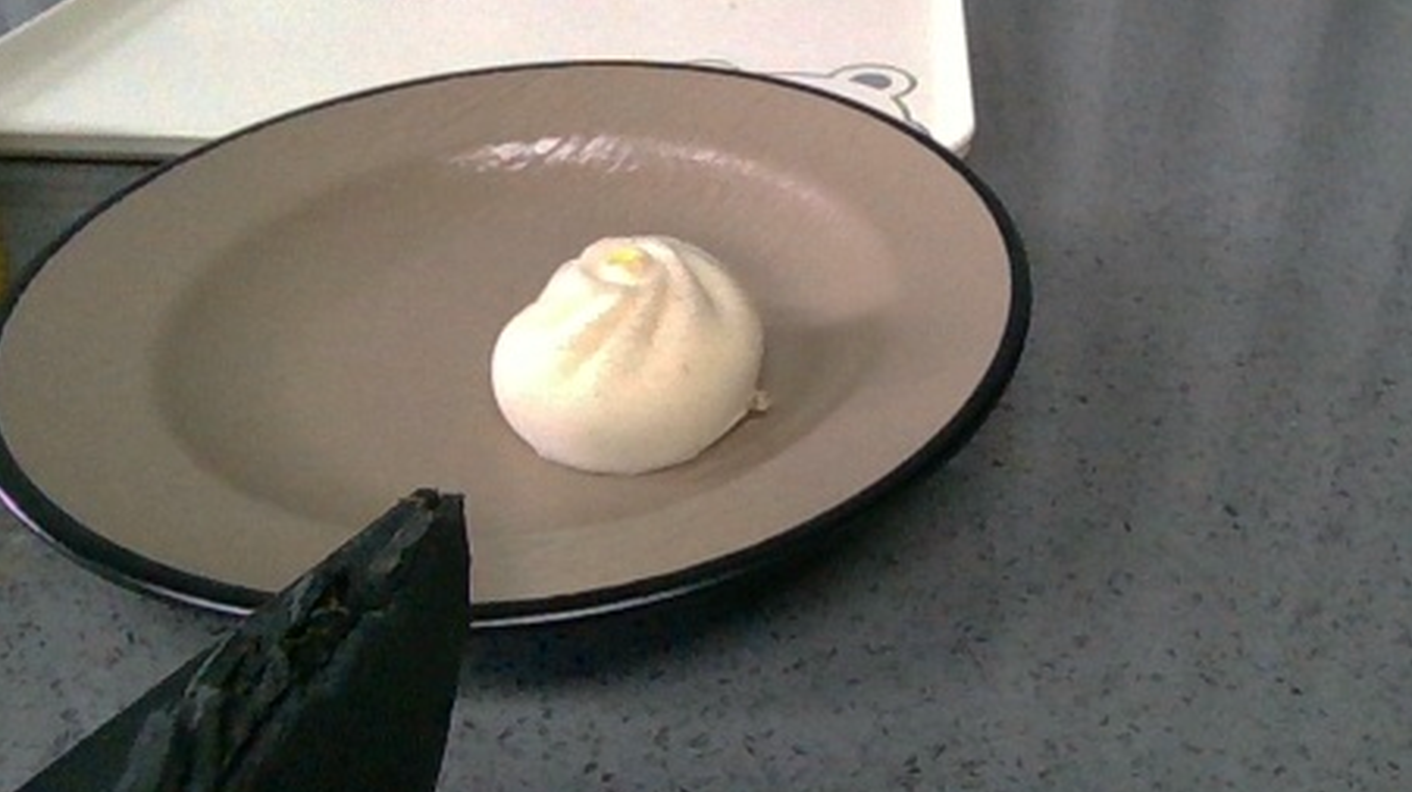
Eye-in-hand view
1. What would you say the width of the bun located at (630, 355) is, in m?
0.055 m
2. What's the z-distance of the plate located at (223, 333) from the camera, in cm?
28.9 cm
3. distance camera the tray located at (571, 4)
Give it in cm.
57.3 cm
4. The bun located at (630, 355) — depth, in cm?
24.6 cm
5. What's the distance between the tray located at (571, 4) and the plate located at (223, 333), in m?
0.313 m
